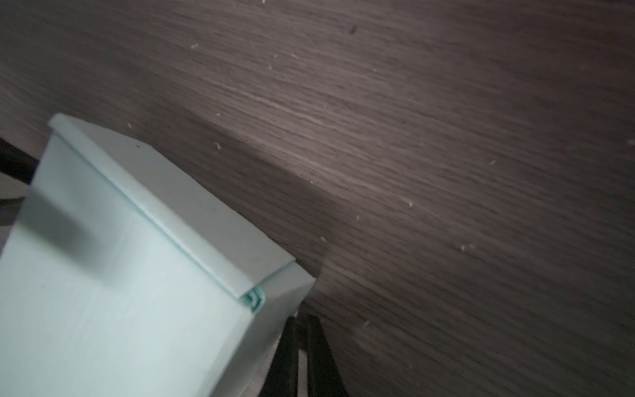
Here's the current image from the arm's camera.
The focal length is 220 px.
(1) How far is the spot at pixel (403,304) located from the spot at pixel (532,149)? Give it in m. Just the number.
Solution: 0.071
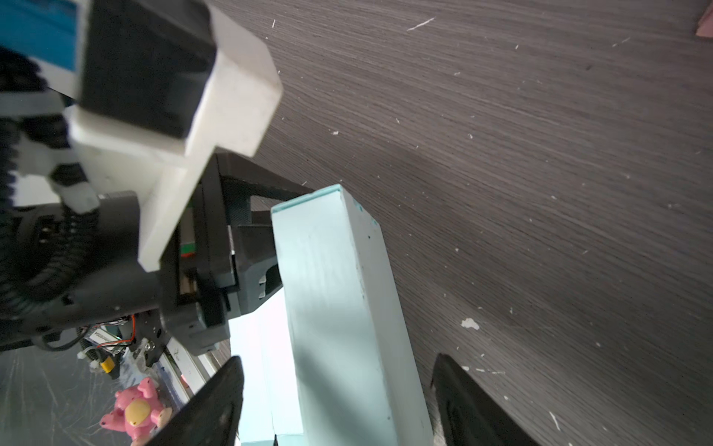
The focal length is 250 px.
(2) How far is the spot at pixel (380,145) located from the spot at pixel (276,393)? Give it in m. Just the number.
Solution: 0.219
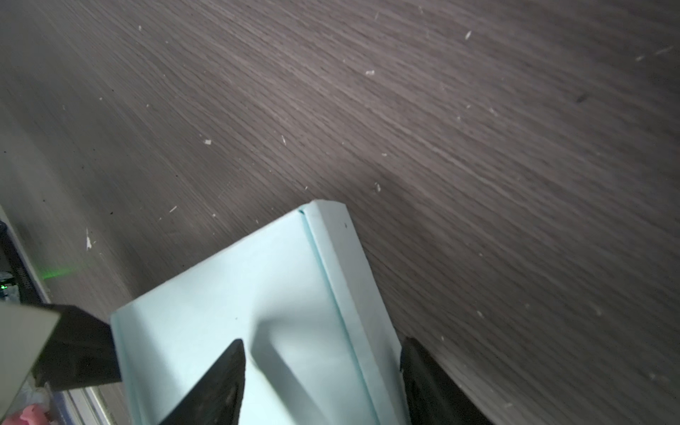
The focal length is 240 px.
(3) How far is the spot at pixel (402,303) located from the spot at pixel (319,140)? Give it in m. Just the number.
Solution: 0.091
